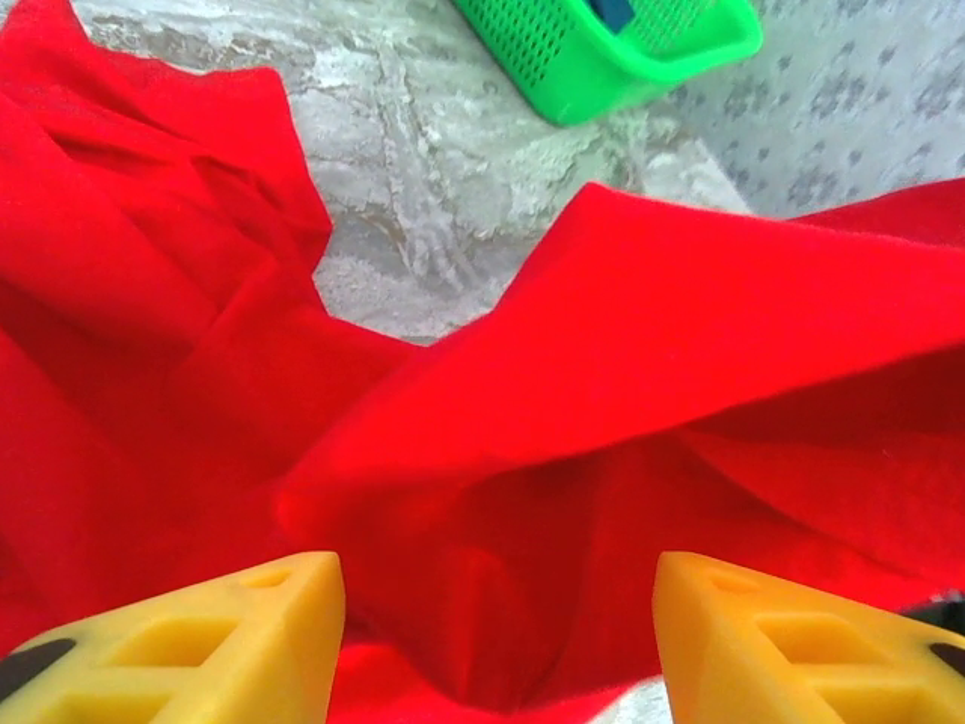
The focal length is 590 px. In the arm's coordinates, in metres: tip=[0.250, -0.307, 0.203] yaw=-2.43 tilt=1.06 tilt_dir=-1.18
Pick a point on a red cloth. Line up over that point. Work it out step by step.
Red cloth: at (732, 388)
Spot straight below the gripper: (269, 654)
Gap right in the image ~ 0.014 m
Gap up in the image ~ 0.021 m
Image right, in the arm's axes = (cos(yaw), sin(yaw)) = (cos(-2.43), sin(-2.43)) = (-0.757, -0.653)
Image up, in the arm's axes = (-sin(yaw), cos(yaw)) = (0.653, -0.757)
Move = gap right * image right + gap up * image up = 0.014 * (-0.757, -0.653) + 0.021 * (0.653, -0.757) = (0.003, -0.025) m
New position = tip + move = (0.250, -0.307) + (0.003, -0.025) = (0.253, -0.332) m
Length of the move = sqrt(0.003**2 + (-0.025)**2) = 0.025 m
Lined up to begin with (within 0.02 m)? 0.025 >= 0.02, so no
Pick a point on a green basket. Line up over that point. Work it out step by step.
Green basket: at (578, 71)
Spot straight below the gripper: (269, 654)
Gap right in the image ~ 0.127 m
Gap up in the image ~ 0.370 m
Image right, in the arm's axes = (cos(yaw), sin(yaw)) = (cos(-2.43), sin(-2.43)) = (-0.757, -0.653)
Image up, in the arm's axes = (-sin(yaw), cos(yaw)) = (0.653, -0.757)
Move = gap right * image right + gap up * image up = 0.127 * (-0.757, -0.653) + 0.370 * (0.653, -0.757) = (0.145, -0.363) m
New position = tip + move = (0.250, -0.307) + (0.145, -0.363) = (0.395, -0.670) m
Length of the move = sqrt(0.145**2 + (-0.363)**2) = 0.391 m
Lined up to begin with (within 0.02 m)? 0.391 >= 0.02, so no
